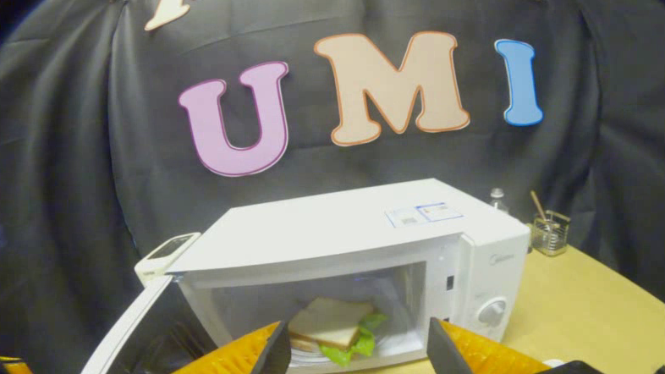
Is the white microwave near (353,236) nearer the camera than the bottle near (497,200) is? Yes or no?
Yes.
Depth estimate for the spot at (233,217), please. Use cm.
45.1 centimeters.
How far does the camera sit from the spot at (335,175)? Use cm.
65.9 centimeters or so.
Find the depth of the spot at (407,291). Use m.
The depth is 0.377 meters.
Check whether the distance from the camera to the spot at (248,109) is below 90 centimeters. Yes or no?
Yes.
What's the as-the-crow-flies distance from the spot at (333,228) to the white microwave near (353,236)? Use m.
They're about 0.041 meters apart.
